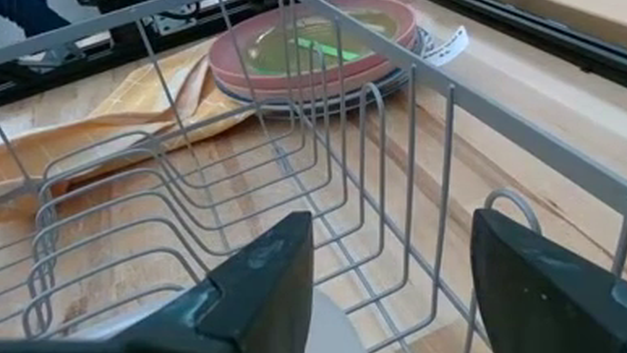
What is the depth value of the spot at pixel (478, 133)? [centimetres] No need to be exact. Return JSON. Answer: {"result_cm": 40}
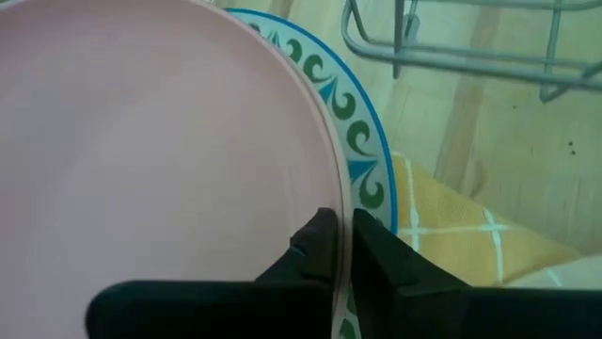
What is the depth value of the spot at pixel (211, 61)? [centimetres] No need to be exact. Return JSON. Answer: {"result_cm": 13}
